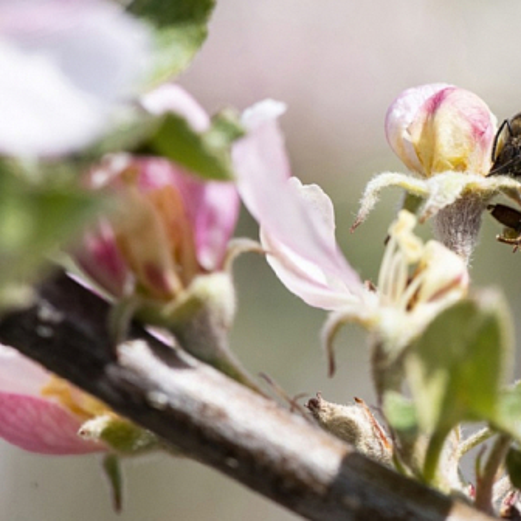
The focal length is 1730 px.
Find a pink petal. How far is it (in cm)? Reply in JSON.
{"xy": [289, 203], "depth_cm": 10.8}
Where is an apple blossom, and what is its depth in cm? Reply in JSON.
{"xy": [320, 250], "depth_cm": 11.1}
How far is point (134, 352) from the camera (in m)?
0.105
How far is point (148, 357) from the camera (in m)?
0.105
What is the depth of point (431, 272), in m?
0.118
